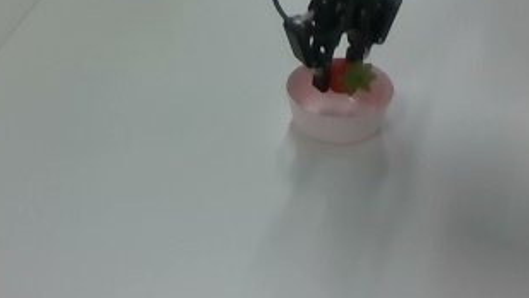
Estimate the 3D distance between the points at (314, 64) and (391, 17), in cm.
10.1
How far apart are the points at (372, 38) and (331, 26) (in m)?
0.071
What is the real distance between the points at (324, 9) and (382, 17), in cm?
8.9
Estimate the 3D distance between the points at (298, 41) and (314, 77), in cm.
7.1
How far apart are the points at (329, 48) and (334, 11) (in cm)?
4.3
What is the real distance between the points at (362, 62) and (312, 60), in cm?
7.3
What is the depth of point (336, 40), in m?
1.102
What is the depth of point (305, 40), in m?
1.088
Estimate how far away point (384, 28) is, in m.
1.132
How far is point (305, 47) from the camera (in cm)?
109.4
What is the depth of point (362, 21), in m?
1.101
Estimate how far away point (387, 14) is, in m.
1.123
